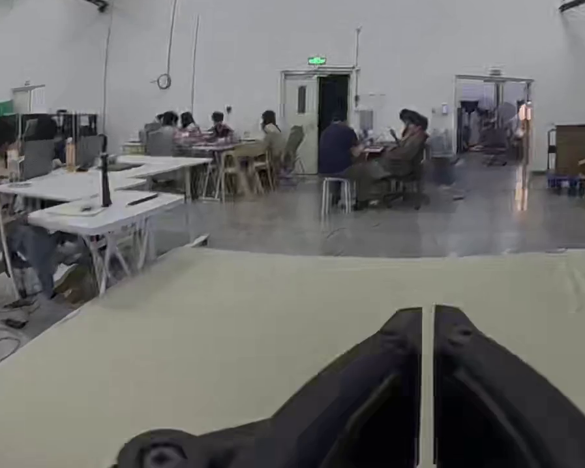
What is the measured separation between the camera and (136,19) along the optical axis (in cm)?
733.0

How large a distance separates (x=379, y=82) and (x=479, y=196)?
120.70 inches

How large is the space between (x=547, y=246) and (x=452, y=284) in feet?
7.765

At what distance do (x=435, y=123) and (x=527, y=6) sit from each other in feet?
10.609

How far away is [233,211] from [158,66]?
15.737 ft

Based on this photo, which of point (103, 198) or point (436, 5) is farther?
point (436, 5)

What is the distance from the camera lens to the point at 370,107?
6.741m

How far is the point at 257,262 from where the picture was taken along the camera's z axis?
1618 mm

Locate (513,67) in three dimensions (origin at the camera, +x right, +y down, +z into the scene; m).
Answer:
(4.269, -3.245, 5.852)

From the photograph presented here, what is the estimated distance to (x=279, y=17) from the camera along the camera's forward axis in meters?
6.632

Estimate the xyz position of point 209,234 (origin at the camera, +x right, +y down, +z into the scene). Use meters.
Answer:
(-0.838, 0.029, 3.794)

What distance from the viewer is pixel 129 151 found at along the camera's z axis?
5648 millimetres

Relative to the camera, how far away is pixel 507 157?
6739 millimetres

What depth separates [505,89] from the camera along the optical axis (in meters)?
6.280

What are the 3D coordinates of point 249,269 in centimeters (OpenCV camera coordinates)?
(-17.8, 14.5, 154.3)

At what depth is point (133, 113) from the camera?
25.991 ft

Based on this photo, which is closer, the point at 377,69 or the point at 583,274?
the point at 583,274

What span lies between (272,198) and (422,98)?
3585mm

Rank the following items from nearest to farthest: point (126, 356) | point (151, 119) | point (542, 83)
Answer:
1. point (126, 356)
2. point (542, 83)
3. point (151, 119)

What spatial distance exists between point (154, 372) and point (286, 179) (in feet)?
19.272

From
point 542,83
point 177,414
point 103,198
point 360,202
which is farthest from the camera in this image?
point 542,83

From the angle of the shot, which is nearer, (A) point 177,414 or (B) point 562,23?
(A) point 177,414

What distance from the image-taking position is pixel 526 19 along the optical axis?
5458 mm
